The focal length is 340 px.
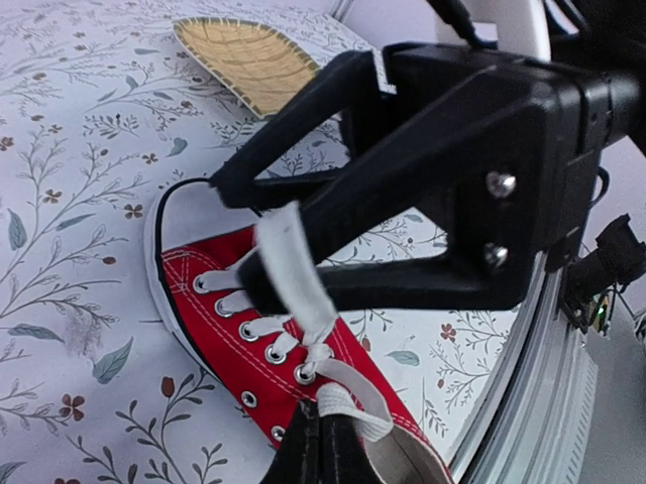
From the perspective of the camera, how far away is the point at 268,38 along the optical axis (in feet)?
1.360

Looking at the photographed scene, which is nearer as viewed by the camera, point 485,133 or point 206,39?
point 485,133

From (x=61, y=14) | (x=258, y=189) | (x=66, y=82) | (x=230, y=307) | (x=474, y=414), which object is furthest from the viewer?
(x=61, y=14)

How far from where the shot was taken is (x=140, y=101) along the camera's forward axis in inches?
10.88

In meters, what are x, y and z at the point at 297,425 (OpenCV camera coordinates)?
(-0.006, 0.046, 0.076)

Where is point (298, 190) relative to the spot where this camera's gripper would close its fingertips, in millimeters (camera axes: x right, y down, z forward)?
(-9, -71, 44)

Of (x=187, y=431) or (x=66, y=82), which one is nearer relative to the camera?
(x=187, y=431)

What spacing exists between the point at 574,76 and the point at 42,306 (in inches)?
9.80

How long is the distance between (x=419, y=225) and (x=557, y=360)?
0.233 metres

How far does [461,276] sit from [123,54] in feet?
1.329

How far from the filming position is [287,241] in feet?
0.236

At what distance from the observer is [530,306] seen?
353 millimetres

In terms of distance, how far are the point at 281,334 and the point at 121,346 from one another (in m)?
0.092

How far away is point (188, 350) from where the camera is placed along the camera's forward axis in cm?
16.3

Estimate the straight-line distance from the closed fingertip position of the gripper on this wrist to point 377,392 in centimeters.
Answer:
3.6

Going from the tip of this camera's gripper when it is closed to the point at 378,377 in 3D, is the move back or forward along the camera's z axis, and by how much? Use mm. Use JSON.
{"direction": "forward", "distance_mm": 64}

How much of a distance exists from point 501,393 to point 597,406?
0.208 m

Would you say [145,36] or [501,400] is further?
[145,36]

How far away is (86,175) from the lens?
208 mm

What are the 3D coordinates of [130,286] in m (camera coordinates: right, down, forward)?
(-0.112, 0.029, 0.182)

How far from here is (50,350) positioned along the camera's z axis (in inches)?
5.44

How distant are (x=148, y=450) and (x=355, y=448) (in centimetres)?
13.0

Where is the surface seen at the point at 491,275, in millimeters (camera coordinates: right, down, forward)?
(46, 10, 84)

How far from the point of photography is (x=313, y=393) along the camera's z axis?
0.463 feet

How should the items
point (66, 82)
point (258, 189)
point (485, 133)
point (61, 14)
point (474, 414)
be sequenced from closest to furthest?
1. point (485, 133)
2. point (258, 189)
3. point (474, 414)
4. point (66, 82)
5. point (61, 14)

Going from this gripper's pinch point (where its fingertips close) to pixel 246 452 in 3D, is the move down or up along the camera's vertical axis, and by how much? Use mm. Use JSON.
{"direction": "down", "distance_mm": 62}

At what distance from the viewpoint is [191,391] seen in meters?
0.163
